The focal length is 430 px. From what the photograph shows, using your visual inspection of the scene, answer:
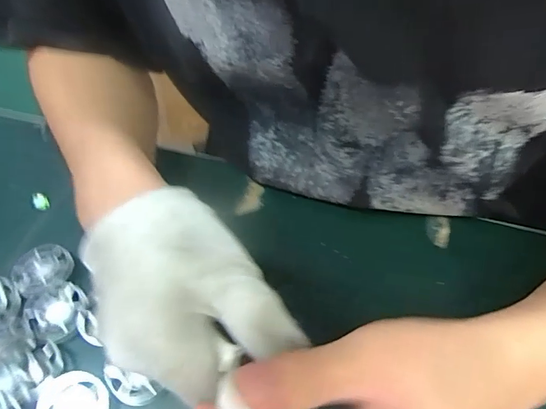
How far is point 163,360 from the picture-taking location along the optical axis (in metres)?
0.179

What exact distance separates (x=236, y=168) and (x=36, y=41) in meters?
0.168

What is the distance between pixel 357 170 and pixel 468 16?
5.07 inches

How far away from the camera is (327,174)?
317 millimetres

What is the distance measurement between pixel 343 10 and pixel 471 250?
0.195 metres

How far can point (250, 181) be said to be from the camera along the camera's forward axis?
1.166 feet

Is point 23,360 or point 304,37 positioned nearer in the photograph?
point 304,37

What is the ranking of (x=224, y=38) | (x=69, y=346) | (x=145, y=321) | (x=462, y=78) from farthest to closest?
1. (x=69, y=346)
2. (x=224, y=38)
3. (x=462, y=78)
4. (x=145, y=321)

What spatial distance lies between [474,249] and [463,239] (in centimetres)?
1.0

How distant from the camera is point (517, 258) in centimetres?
29.4

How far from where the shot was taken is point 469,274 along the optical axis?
0.967 feet

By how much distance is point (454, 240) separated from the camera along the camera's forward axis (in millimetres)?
309

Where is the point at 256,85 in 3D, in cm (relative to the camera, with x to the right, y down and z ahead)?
(-1.0, -7.5, 27.8)

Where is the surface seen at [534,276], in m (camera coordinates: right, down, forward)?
(0.183, 0.051, 0.285)

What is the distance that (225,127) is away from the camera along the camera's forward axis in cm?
35.7

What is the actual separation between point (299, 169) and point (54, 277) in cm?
19.0

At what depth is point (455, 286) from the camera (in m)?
0.292

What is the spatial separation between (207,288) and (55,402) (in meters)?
0.152

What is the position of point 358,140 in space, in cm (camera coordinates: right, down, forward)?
(5.8, -4.2, 28.4)

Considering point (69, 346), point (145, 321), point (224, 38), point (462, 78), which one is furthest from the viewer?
point (69, 346)

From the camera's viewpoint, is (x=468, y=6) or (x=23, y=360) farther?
(x=23, y=360)

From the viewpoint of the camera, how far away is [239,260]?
20.0 cm

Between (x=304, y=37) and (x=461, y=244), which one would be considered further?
(x=461, y=244)
